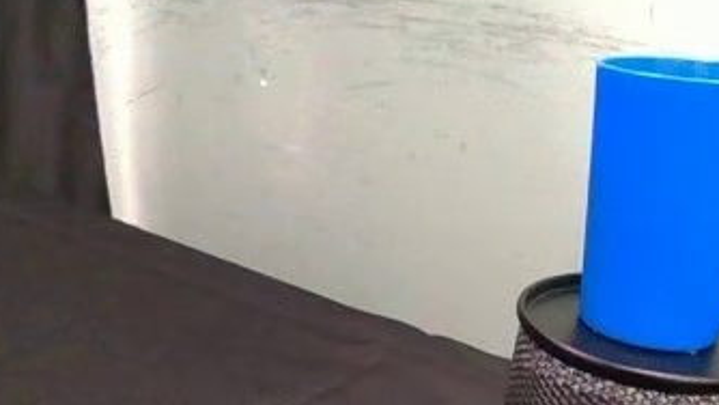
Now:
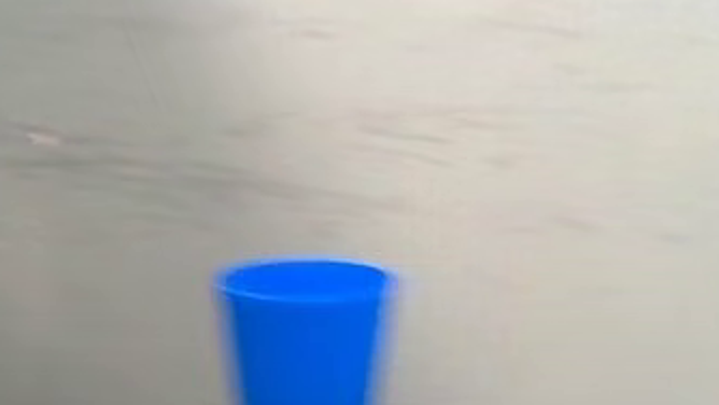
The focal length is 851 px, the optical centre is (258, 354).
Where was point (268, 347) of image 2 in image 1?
[647, 149]
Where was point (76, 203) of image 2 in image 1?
[356, 44]
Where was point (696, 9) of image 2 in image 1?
out of view
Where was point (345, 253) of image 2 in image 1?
hidden
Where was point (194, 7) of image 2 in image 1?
out of view
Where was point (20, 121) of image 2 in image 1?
out of view
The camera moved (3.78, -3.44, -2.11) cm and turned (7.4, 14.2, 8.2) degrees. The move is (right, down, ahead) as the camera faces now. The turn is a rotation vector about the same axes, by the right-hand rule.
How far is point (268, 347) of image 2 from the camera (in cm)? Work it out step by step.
In image 1: (647, 149)
Lens distortion: small
With the camera's turn undone = (647, 149) rotated by (-7.4, -14.2, -8.2) degrees = (386, 239)
Disparity in x = 386 - 268 = 118 px
Pixels from centre = 386 - 258 = 128 px
Depth = (focal length * move right - pixels from centre * move ahead) / disparity = (851 * 3.78 - 128 * (-2.11)) / 118 = (3216.78 - (-270.08)) / 118 = 3486.86 / 118 = 29.5 cm
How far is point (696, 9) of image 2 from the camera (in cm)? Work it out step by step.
In image 1: out of view, so can't triangulate
Estimated depth ≈ 58.1 cm
